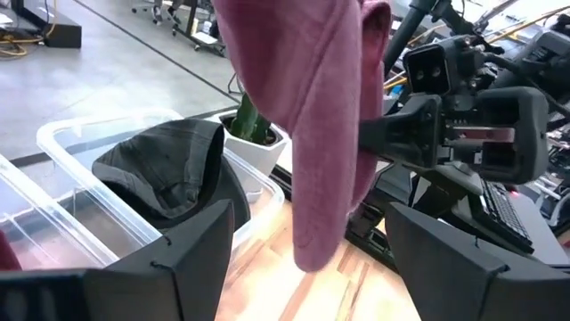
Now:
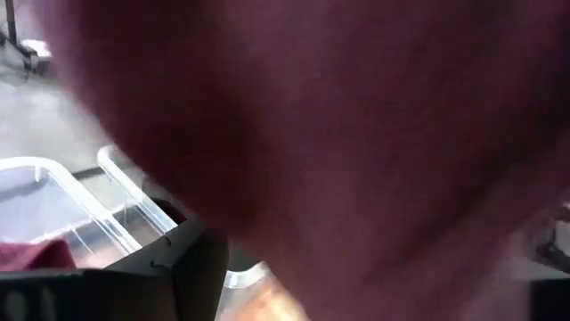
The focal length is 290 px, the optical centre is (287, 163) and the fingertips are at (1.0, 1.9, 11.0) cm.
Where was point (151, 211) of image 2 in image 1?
[104, 197]
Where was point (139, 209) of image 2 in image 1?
[90, 195]
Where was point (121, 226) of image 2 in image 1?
[69, 215]
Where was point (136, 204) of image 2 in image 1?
[86, 190]
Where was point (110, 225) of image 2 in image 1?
[56, 213]
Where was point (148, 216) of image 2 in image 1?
[101, 202]
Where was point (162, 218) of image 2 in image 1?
[116, 203]
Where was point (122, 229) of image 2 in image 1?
[70, 217]
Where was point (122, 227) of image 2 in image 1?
[70, 216]
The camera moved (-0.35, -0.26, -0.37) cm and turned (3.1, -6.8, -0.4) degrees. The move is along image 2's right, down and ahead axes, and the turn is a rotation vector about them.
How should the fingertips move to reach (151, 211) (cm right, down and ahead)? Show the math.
Match in image 1: (104, 197)
Lens distortion: small
With the camera's turn undone = (104, 197) rotated by (-3.1, 6.8, 0.4) degrees = (148, 209)
Disparity in x = 148 - 151 = -3 px, too small to triangulate
Estimated depth: about 30.1 cm
Right of the camera = (x - centre x) * depth / focal length = (151 - 287) * 30.1 / 290 = -14.1 cm
Down from the camera = (y - centre y) * depth / focal length = (211 - 163) * 30.1 / 290 = 5.0 cm
Offset = (right, down, depth) - fingertips = (-14.1, 5.0, 30.1) - (1.0, 1.9, 11.0) = (-15.1, 3.1, 19.1) cm
Between the fingers? no
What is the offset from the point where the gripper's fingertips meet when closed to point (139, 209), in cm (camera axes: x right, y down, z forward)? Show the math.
Match in image 1: (90, 195)
Lens distortion: small
With the camera's turn undone = (90, 195) rotated by (-3.1, 6.8, 0.4) degrees = (135, 207)
Disparity in x = 135 - 139 = -4 px, too small to triangulate
Estimated depth: about 31.0 cm
Right of the camera: about -16.0 cm
Down from the camera: about 5.1 cm
Offset = (right, down, depth) - fingertips = (-16.0, 5.1, 31.0) - (1.0, 1.9, 11.0) = (-17.0, 3.2, 20.0) cm
Between the fingers? no
